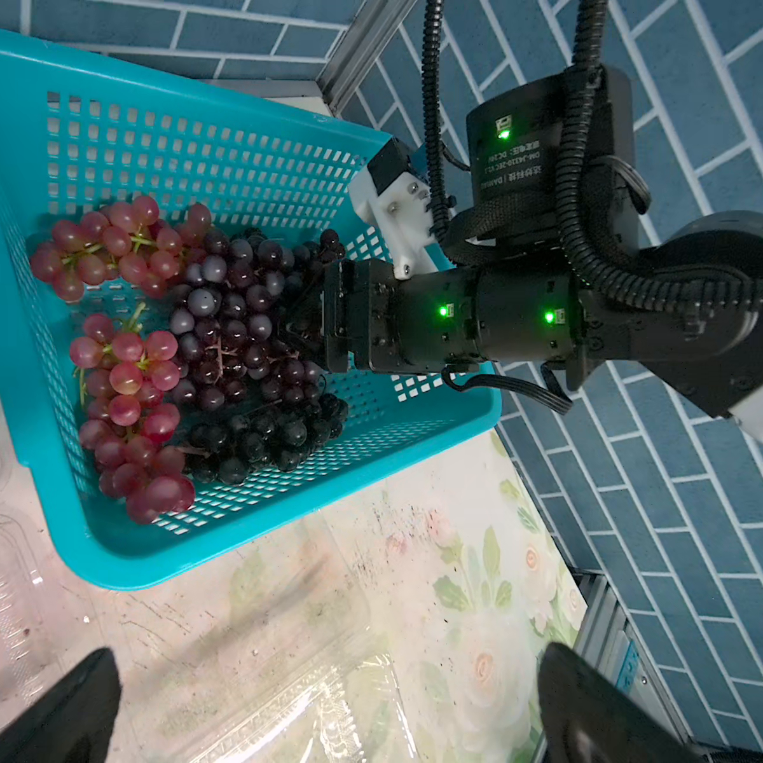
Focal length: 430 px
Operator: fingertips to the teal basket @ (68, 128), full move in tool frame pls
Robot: Left: 15.1 cm, up: 11.2 cm and forward: 22.8 cm
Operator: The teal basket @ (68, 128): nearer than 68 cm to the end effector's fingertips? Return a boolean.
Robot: True
